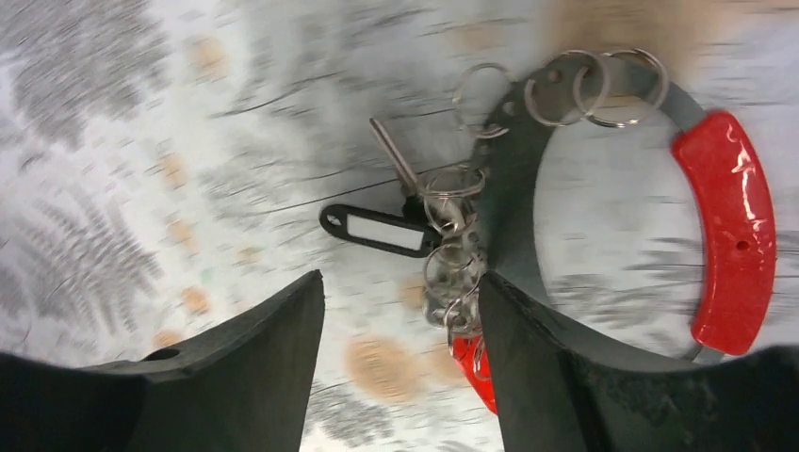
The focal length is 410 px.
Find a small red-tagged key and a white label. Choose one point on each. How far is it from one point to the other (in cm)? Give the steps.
Small red-tagged key: at (464, 346), depth ≈ 17.5 cm
White label: at (370, 230), depth ≈ 16.0 cm
Gap across the image ≈ 6.3 cm
Depth gap = 17.5 - 16.0 = 1.5 cm
Straight-line distance = √(gap across the image² + depth gap²) = √(6.3² + 1.5²) = 6.5 cm
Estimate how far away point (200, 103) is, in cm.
17.7
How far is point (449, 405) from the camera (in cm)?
19.7
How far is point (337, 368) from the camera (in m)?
0.214
